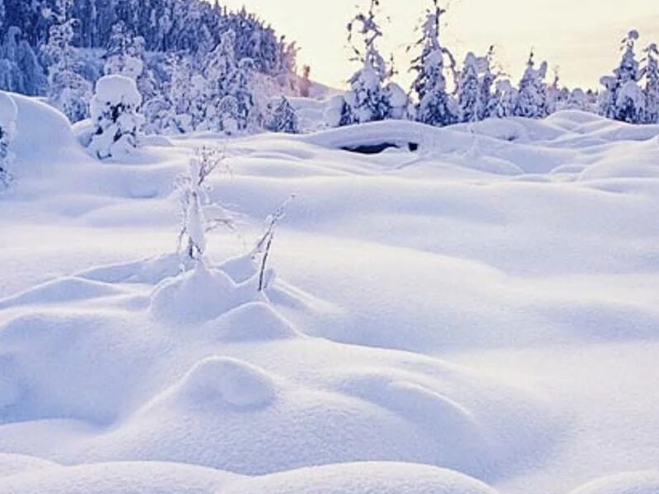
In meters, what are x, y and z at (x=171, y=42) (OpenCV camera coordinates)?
(-15.99, -20.74, 75.09)

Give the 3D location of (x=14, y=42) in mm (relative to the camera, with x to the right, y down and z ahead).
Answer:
(-25345, -16463, 59285)

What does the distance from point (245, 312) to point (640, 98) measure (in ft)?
90.9

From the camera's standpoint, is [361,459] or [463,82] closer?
[361,459]

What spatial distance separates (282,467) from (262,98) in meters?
28.4

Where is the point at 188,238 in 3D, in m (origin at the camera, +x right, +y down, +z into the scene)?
(-1.07, -0.07, 5.63)

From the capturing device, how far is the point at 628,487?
2378 millimetres

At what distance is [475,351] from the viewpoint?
4462 millimetres

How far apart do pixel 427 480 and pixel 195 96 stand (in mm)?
26898

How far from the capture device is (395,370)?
3.60m

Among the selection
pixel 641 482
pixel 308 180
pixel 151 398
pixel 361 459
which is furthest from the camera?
pixel 308 180

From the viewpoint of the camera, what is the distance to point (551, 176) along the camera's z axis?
12.0 m

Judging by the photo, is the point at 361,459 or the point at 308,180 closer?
the point at 361,459

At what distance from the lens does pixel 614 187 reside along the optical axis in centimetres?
931

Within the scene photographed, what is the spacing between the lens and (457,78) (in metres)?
27.0

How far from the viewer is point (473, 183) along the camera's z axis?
9929 mm

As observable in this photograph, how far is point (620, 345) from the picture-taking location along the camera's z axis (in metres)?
4.62

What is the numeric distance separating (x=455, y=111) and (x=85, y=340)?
2209 centimetres

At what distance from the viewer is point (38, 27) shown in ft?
205

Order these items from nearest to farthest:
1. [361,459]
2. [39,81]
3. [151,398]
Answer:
1. [361,459]
2. [151,398]
3. [39,81]

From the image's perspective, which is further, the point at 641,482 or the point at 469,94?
the point at 469,94

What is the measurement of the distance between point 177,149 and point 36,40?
55.8 meters

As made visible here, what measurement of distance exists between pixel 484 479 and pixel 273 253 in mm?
3575
